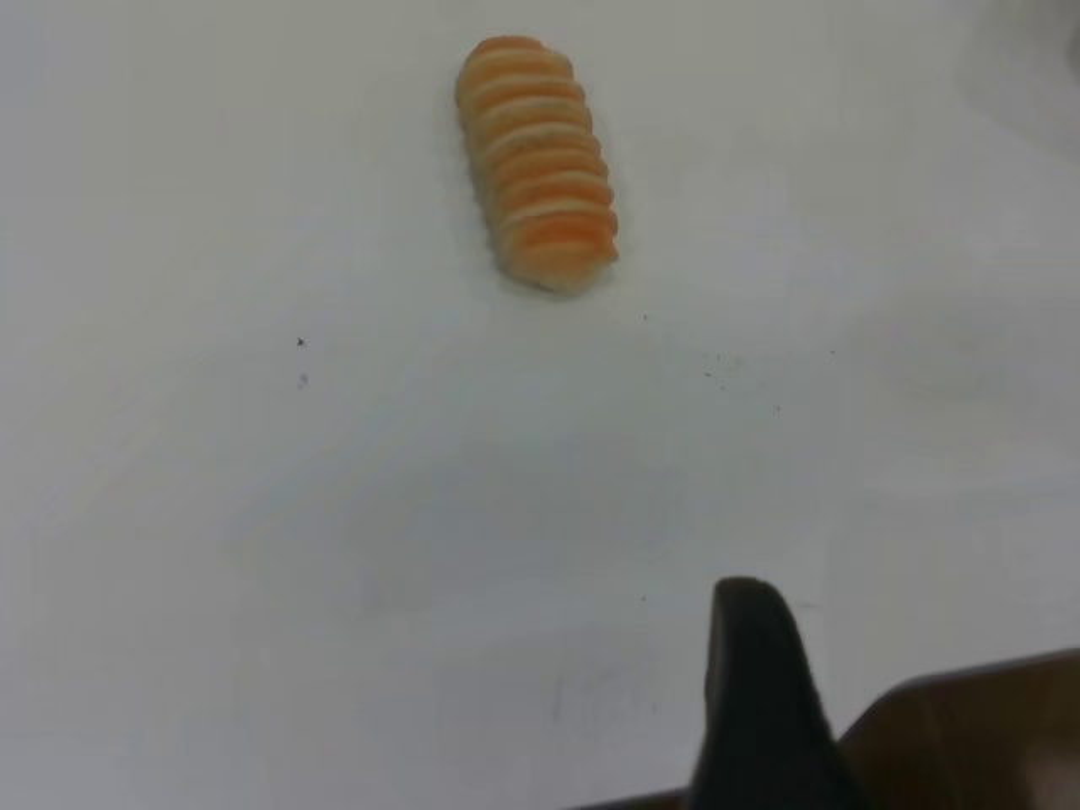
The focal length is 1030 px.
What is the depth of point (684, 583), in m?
0.41
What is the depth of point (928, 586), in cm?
40.8
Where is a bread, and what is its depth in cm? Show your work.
Position in the image: (527, 122)
Edges: (506, 38), (570, 293)
Size in pixels = sqrt((570 - 506)**2 + (293 - 38)**2) = 263 px
Physical size ~ 12.6 cm
Distance from the camera = focal length * physical size / size in pixels = 1030 * 12.6 / 263 = 49.3 cm
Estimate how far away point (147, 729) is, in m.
0.39
